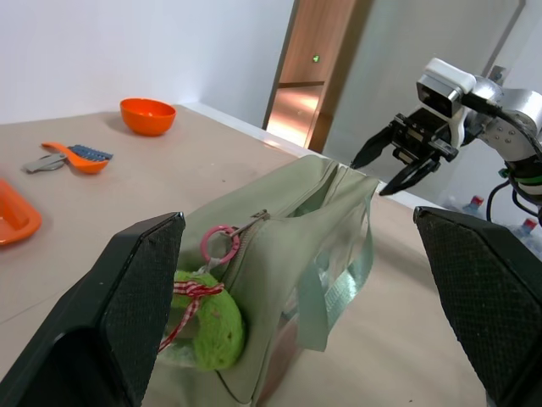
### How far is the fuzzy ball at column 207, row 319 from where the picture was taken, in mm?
166

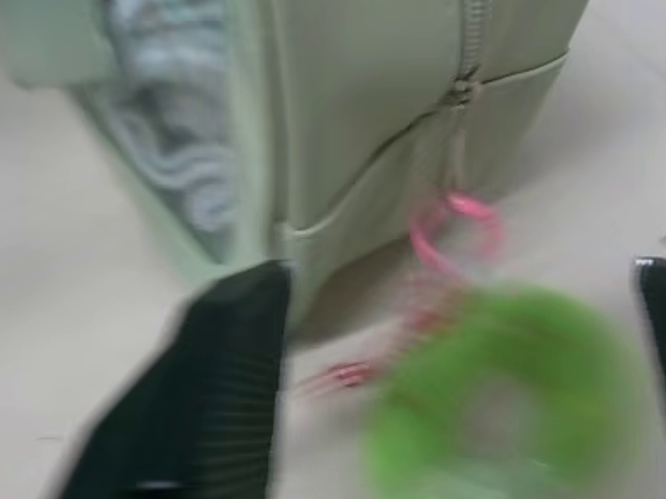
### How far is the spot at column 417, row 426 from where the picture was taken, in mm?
186

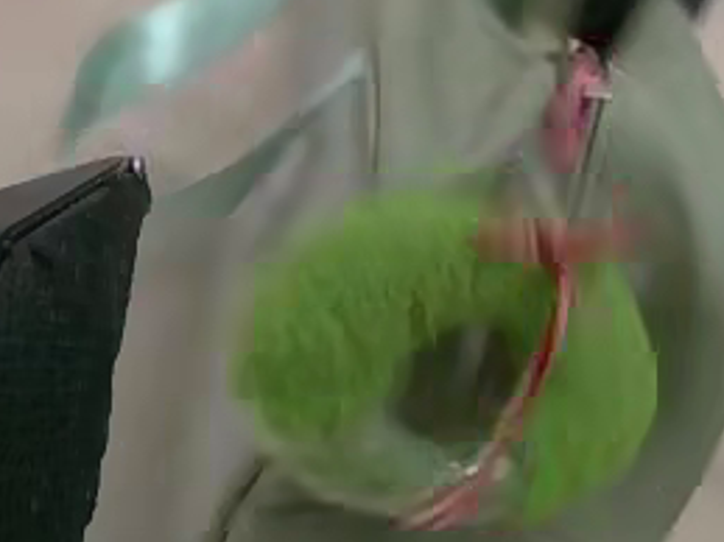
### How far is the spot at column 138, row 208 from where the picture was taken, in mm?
105

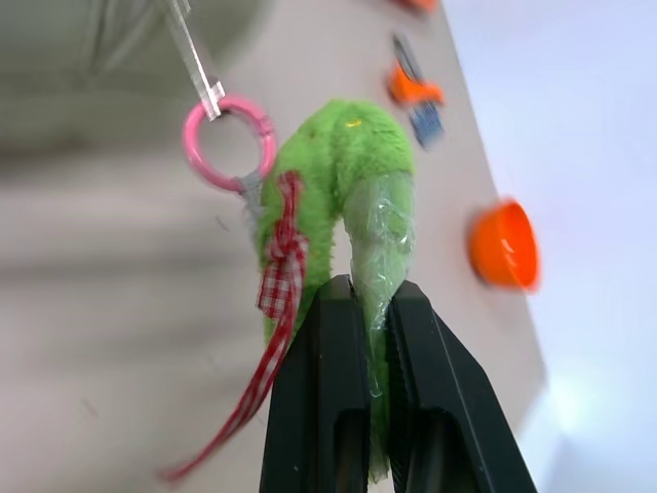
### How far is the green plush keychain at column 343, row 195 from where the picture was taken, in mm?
95

